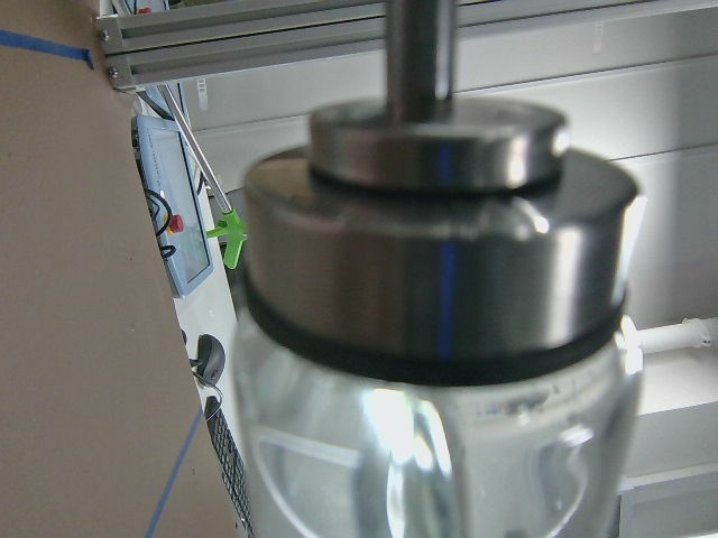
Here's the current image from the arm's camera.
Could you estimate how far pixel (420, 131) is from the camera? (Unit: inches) 5.9 inches
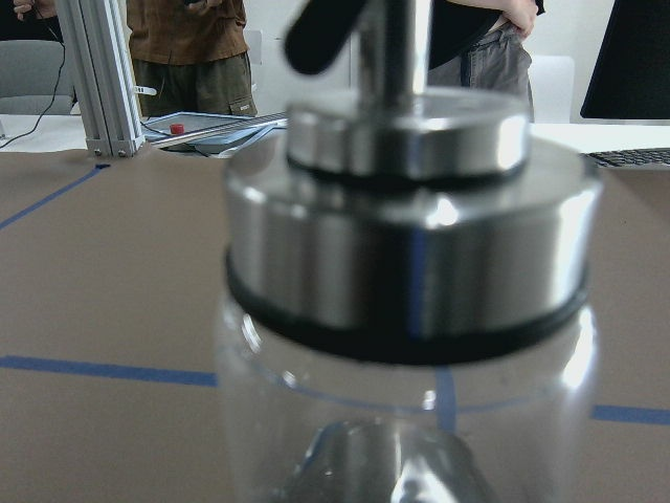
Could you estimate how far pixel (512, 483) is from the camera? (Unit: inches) 8.1 inches
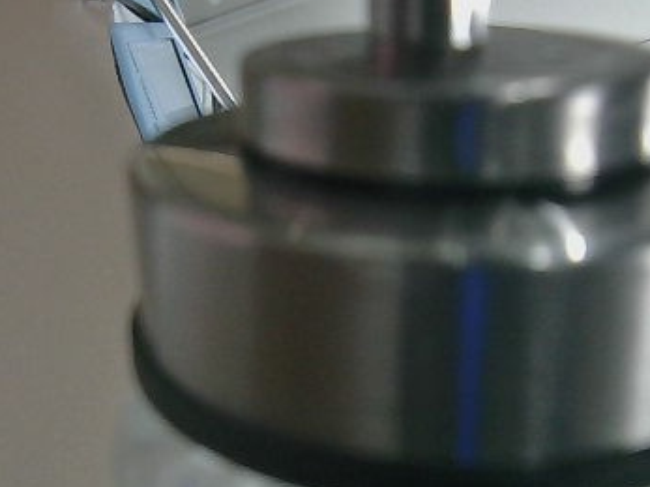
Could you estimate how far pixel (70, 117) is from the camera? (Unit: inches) 19.8 inches
